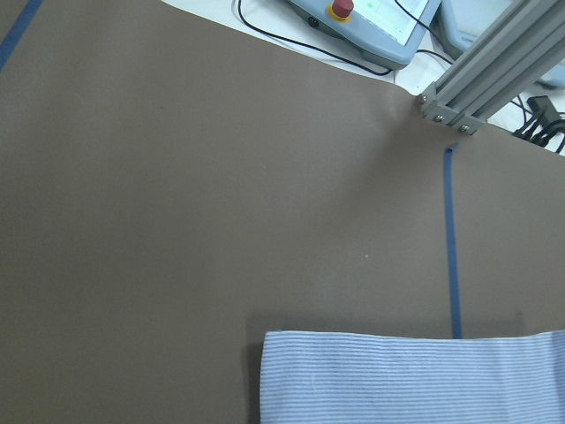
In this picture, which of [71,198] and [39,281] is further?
[71,198]

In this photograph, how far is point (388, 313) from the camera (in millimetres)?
327

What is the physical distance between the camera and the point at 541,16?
32.3 cm

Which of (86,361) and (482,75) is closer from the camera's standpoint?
(86,361)

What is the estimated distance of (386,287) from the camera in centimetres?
33.5

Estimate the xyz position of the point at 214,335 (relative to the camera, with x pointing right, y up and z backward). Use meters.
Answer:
(-0.045, -0.080, -0.273)

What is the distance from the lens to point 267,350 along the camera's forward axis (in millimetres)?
280

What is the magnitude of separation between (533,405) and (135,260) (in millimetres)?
335

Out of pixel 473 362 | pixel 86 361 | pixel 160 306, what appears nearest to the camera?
pixel 86 361

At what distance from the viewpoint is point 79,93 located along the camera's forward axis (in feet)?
1.024

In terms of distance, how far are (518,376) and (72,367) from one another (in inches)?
13.34

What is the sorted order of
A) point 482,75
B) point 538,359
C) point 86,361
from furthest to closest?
point 482,75 > point 538,359 > point 86,361

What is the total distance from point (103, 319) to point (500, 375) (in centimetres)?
30.8

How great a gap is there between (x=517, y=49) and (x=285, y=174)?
22.5cm

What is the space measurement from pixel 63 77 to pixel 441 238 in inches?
13.60

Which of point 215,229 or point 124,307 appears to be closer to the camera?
point 124,307

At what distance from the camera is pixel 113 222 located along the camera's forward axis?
0.924 feet

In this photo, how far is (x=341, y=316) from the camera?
31.1 centimetres

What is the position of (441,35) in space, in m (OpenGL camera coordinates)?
(0.264, 0.297, -0.682)

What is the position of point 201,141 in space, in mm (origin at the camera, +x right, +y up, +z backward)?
(-66, 59, -333)

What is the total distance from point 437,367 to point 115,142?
300mm

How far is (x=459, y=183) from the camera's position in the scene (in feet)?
1.371

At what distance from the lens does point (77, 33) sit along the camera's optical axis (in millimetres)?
334
